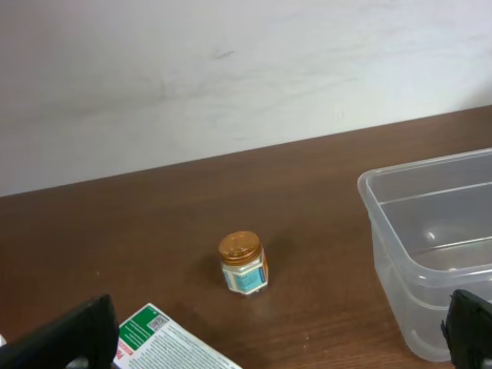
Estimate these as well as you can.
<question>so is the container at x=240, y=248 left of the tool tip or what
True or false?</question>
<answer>True.</answer>
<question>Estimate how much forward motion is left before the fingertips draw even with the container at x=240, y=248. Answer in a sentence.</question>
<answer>The container at x=240, y=248 lies ahead of the gripper tips, along the gripper axis, by 18.7 cm.</answer>
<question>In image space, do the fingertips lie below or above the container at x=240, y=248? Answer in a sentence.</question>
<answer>The fingertips appear below the container at x=240, y=248 in the photo.</answer>
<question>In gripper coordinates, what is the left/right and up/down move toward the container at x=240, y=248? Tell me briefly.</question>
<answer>You'd move 4.2 cm left and 11.4 cm down.</answer>
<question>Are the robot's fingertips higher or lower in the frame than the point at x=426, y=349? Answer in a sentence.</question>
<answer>In the frame, the robot's fingertips appear higher than the point at x=426, y=349.</answer>
